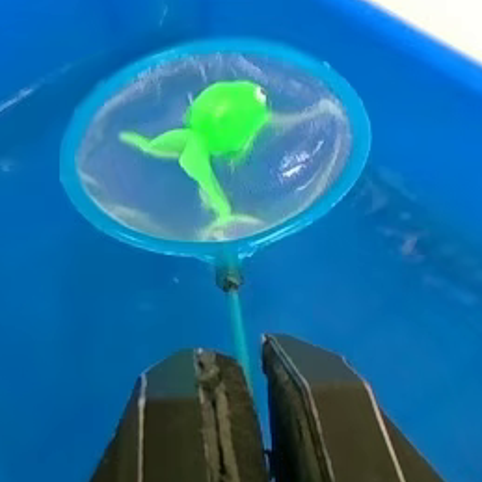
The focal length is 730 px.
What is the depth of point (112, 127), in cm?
18.8
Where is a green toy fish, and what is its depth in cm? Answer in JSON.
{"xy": [227, 114], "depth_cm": 17.9}
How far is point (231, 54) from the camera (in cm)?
19.3
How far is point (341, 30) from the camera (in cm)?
23.2
